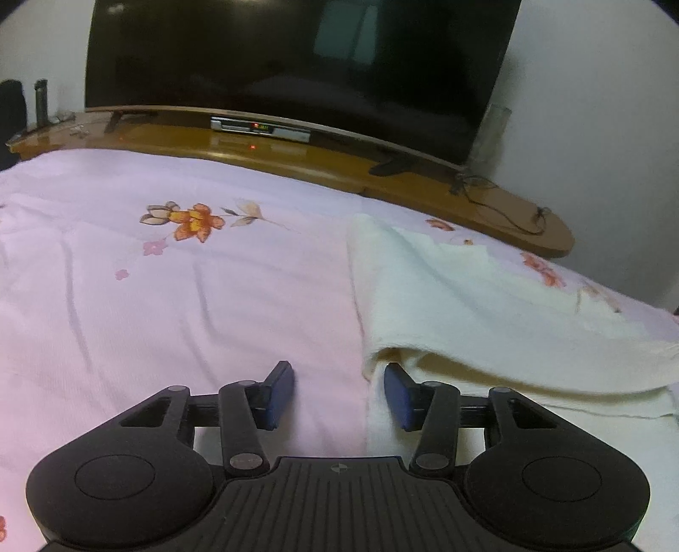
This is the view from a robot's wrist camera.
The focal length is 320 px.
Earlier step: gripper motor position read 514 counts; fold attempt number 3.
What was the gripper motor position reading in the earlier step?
514 counts
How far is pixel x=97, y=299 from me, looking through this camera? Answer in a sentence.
The z-distance from the camera to pixel x=97, y=299 is 14.3 cm.
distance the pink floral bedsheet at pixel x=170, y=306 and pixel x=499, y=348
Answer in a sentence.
In the real scene, the pink floral bedsheet at pixel x=170, y=306 and pixel x=499, y=348 are separated by 19.9 cm, point to point.
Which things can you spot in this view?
A black gripper, a folded whitish cloth, a pink floral sheet, a television, a wooden stand and a small silver box with a lit display.
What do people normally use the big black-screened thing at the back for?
It is a television, normally used for watching shows and films.
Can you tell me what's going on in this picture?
A black gripper is positioned over a bed with a floral sheet, where a pale folded cloth lies in front of a TV on a wooden stand.
